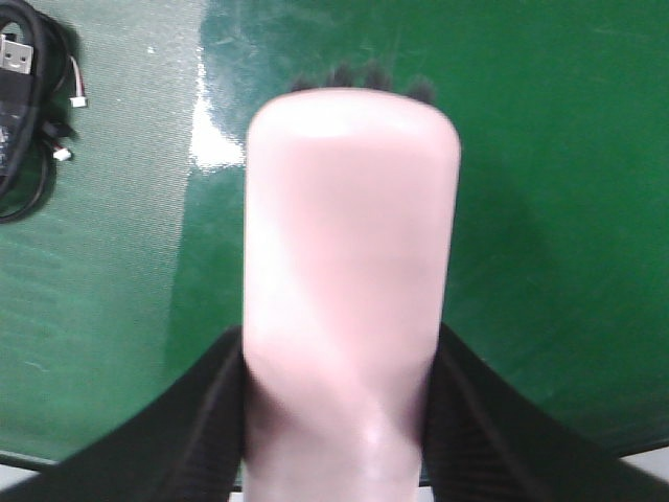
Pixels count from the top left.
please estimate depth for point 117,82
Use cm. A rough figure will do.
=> From where the picture was taken, point 117,82 is about 26 cm away.
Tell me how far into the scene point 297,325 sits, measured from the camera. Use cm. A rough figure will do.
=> The range from the camera to point 297,325 is 10 cm.
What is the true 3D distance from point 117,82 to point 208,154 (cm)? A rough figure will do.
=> The vector from point 117,82 to point 208,154 has a length of 6 cm.
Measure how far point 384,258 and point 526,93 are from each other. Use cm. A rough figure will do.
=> distance from point 384,258 to point 526,93 is roughly 19 cm
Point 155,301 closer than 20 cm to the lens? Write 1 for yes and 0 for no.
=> 0
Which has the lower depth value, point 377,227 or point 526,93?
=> Weighing point 377,227 against point 526,93 for camera distance, the nearer is point 377,227.
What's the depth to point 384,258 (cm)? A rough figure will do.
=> Relative to the camera, point 384,258 sits at a depth of 10 cm.
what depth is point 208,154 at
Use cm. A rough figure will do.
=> The distance from the camera to point 208,154 is 27 cm.
